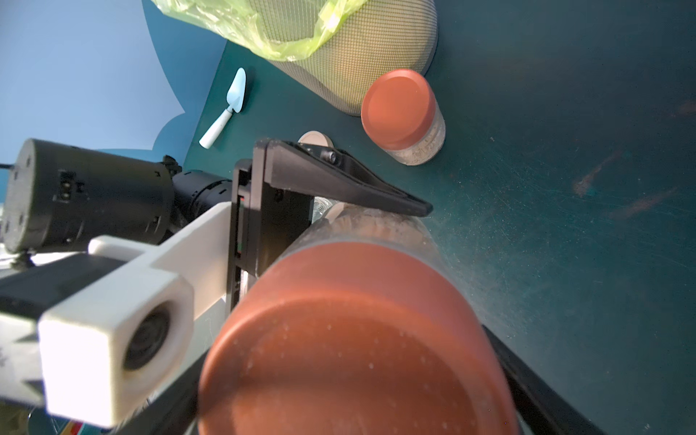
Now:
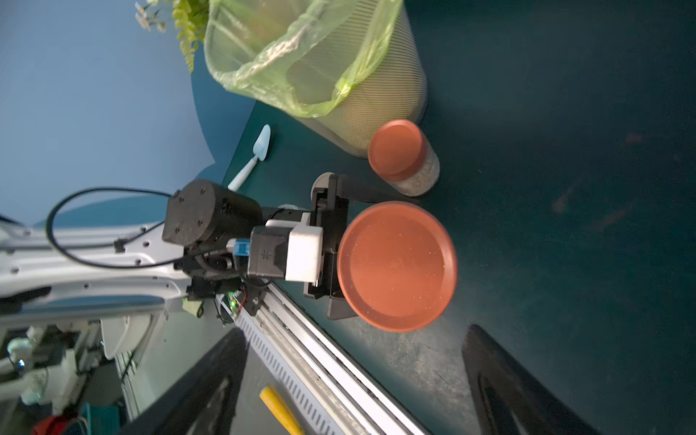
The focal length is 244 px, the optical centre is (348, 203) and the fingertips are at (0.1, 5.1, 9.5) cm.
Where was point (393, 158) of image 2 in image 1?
[392, 121]
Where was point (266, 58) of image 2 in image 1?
out of view
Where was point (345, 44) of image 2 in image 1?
out of view
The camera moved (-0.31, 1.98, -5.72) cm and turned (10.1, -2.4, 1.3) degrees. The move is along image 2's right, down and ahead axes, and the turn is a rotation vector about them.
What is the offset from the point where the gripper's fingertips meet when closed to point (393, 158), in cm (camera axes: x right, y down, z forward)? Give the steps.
Match in image 1: (392, 121)
Lens distortion: small
Without the rotation = (392, 121) rotated by (-10.1, 2.4, -1.3) degrees = (399, 165)
Parallax in y = 165 − 158 = 7 px, too small to triangulate
Depth by eye ≈ 33.5 cm
Right of the camera ≈ 6.2 cm
Down from the camera ≈ -5.8 cm
Offset = (right, down, depth) − fingertips = (6.2, -5.8, 33.5) − (0.1, 5.1, 9.5) = (6.1, -10.9, 24.0) cm
Between the fingers? no
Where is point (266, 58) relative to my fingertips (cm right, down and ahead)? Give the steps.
Match in image 1: out of view, so can't triangulate
Depth by eye ≈ 23.3 cm
Right of the camera ≈ -7.8 cm
Down from the camera ≈ -12.9 cm
Offset = (right, down, depth) − fingertips = (-7.8, -12.9, 23.3) − (0.1, 5.1, 9.5) = (-7.9, -18.0, 13.8) cm
Between the fingers? no
